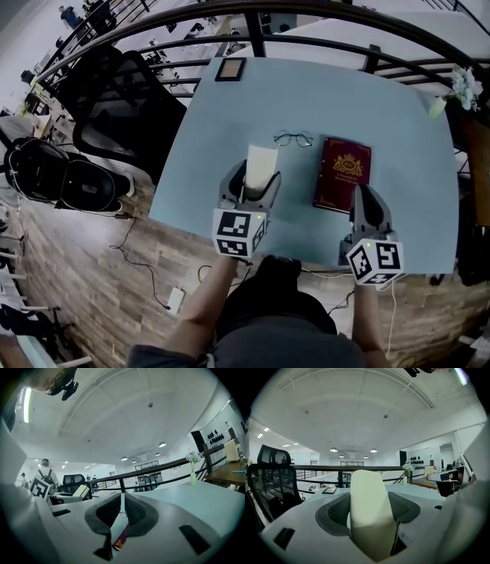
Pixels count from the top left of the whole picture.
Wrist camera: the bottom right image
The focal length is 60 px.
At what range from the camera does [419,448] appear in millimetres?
3282

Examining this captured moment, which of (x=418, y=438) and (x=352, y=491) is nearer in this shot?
(x=352, y=491)

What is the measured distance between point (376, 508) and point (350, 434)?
4.358 m

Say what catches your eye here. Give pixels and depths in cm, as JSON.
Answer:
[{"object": "cream-white block", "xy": [369, 509], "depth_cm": 6.9}]

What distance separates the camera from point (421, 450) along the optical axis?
3238mm

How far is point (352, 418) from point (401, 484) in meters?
3.363

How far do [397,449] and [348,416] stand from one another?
3367mm

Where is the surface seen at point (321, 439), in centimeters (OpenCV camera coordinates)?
(-329.4, -175.9, 317.4)

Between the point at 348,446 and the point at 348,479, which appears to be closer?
the point at 348,446

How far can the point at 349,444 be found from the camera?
4793 mm

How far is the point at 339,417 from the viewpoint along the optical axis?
7.138 ft

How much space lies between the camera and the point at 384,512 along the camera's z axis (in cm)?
6.9

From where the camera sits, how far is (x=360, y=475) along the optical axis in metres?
0.101

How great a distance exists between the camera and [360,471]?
10.5cm

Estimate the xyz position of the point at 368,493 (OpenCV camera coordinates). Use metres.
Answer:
(0.000, 0.045, 0.081)

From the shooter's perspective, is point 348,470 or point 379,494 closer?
point 379,494

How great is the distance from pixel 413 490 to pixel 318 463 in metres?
6.145

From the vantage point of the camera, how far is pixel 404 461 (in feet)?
13.498
